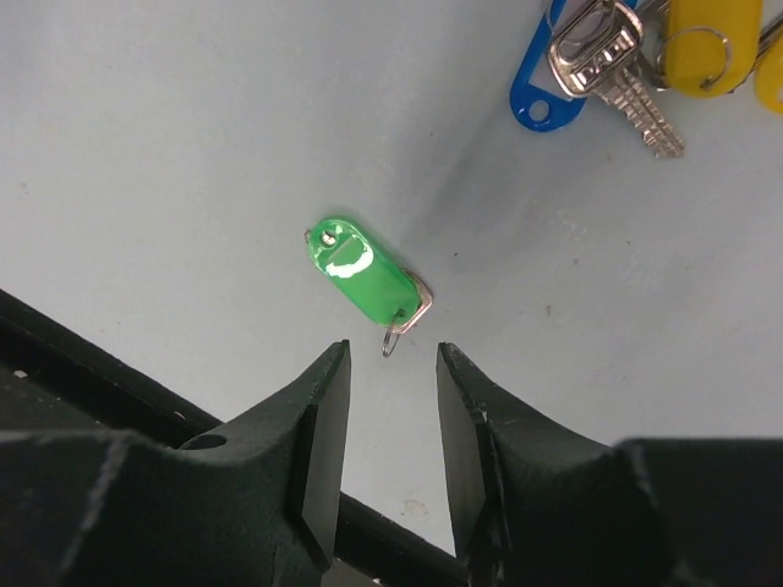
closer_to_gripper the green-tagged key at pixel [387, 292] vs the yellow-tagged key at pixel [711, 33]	The green-tagged key
